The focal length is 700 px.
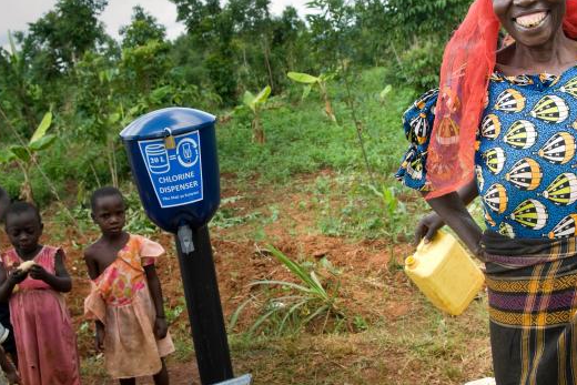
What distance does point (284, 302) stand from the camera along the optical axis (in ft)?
15.2

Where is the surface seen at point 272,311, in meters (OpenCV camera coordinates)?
(-0.10, 0.75, 4.43)

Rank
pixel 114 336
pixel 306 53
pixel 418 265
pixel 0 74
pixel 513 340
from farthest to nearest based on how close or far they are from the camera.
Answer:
pixel 306 53
pixel 0 74
pixel 114 336
pixel 418 265
pixel 513 340

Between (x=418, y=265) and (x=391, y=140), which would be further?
(x=391, y=140)

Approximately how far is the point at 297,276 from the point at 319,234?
1240 millimetres

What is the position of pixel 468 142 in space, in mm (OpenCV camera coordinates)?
(442, -122, 1706)

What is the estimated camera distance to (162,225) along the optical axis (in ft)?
7.21

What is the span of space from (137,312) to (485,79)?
219 centimetres

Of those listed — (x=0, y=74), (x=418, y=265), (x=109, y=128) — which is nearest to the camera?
(x=418, y=265)

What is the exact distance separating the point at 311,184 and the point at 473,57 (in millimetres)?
6453

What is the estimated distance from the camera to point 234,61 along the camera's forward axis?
51.8ft

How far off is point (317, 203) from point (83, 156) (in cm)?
431

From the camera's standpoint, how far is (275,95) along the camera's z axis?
15979mm

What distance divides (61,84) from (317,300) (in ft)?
31.8

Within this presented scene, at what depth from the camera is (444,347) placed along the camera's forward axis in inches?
146

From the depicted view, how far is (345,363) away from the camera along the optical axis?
12.5ft

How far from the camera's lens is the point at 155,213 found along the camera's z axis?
7.05ft

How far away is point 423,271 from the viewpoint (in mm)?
2167

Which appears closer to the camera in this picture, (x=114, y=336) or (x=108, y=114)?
(x=114, y=336)

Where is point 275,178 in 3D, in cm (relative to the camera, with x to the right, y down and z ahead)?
(-16, -18, 883)

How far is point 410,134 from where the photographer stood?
191 cm

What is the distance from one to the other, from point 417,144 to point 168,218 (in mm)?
786
